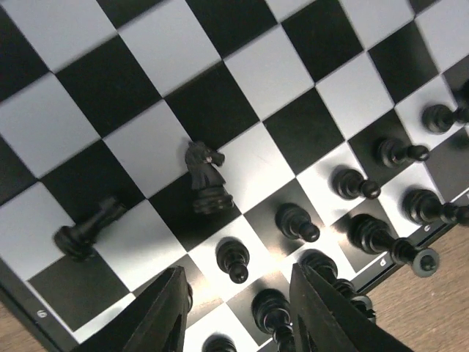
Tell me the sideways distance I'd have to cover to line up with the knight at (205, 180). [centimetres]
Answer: left: 1.5cm
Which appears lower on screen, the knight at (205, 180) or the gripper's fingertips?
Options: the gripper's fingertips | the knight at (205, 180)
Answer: the gripper's fingertips
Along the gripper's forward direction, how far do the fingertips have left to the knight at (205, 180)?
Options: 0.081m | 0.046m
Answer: 0.046m
